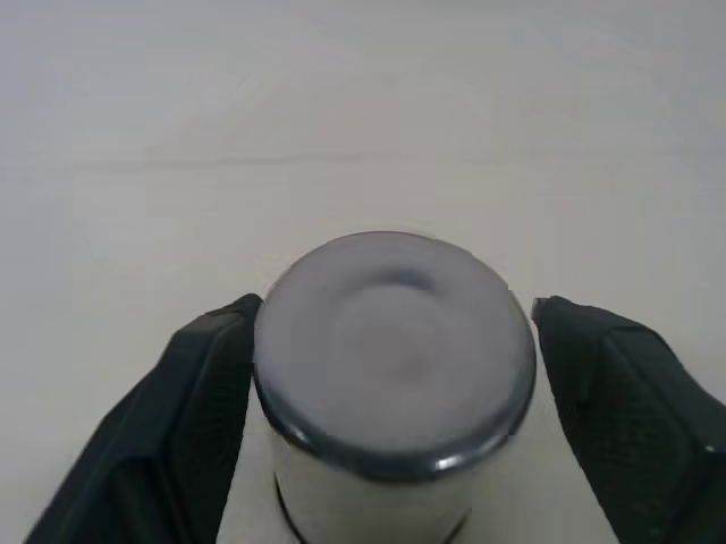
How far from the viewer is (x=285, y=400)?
69mm

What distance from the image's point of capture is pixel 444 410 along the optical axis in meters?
0.068

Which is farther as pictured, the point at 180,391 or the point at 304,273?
the point at 304,273

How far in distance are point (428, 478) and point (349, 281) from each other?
3.6 cm

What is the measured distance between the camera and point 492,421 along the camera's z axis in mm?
68

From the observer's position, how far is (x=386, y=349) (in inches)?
2.89

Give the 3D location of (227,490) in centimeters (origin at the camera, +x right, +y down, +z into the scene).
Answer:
(-2.2, 3.5, 7.2)

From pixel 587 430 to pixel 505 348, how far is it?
0.061ft

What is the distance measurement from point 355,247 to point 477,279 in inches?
0.95

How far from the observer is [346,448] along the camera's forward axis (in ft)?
0.211

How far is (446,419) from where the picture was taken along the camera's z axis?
0.219ft

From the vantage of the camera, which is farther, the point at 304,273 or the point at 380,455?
the point at 304,273

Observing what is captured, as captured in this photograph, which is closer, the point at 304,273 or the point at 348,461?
the point at 348,461

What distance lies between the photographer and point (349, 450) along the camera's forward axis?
64 millimetres

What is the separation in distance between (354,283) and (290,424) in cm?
2.7

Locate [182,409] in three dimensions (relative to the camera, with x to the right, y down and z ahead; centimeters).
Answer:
(-2.4, 1.8, 6.0)

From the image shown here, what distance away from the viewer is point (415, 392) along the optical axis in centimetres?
6.9

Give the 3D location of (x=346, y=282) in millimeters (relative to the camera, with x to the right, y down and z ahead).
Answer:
(-3, 2, 82)

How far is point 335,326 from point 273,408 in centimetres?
1.6

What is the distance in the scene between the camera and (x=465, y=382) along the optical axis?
0.071 meters
